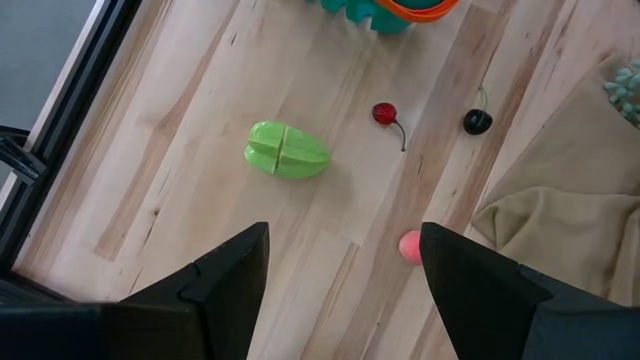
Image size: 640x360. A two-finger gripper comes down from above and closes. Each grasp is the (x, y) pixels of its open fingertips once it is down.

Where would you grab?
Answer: [[278, 187], [302, 123]]

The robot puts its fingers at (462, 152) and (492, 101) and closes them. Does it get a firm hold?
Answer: Yes

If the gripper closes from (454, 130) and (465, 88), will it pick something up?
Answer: No

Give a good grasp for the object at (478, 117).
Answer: [[463, 103], [484, 145]]

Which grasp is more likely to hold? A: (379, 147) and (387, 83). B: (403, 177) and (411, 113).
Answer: A

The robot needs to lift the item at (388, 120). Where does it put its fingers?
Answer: [[364, 102], [402, 128]]

